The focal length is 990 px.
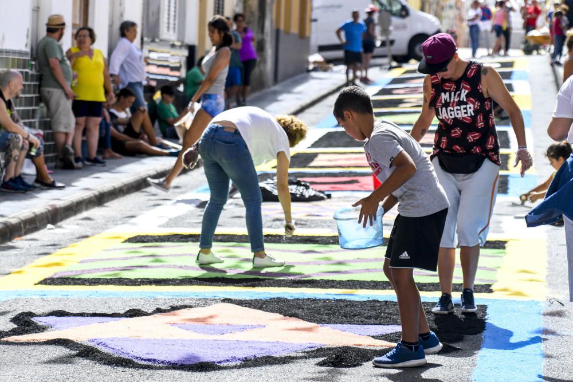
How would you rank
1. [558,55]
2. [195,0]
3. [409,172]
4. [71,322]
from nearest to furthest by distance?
[409,172] → [71,322] → [195,0] → [558,55]

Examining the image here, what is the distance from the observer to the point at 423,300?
6.45 metres

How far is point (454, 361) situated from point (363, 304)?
137 cm

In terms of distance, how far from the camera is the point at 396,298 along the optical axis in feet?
21.5

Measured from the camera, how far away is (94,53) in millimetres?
13742

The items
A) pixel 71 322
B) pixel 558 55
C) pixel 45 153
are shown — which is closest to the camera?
pixel 71 322

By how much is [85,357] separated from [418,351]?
168cm

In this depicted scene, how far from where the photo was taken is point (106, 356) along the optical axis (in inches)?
198

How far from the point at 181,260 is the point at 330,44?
25.5 m

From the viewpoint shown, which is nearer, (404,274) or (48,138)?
(404,274)

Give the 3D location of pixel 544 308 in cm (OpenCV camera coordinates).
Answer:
(161, 74, 617)

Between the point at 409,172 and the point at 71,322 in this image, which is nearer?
the point at 409,172

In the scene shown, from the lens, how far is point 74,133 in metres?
13.6

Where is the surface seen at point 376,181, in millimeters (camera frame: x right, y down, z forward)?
(599, -61, 6574)

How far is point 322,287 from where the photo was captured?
689 cm

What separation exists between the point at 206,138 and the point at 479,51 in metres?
31.5

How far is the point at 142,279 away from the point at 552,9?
26.1 meters

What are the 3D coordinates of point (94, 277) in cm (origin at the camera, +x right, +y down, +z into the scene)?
(-141, 63, 725)

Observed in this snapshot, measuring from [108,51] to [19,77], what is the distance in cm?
619

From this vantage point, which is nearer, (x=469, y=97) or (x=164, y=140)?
(x=469, y=97)

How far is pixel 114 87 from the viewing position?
15.8 metres

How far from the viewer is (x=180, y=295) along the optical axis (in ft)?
21.6

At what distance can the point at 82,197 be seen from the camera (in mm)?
10883
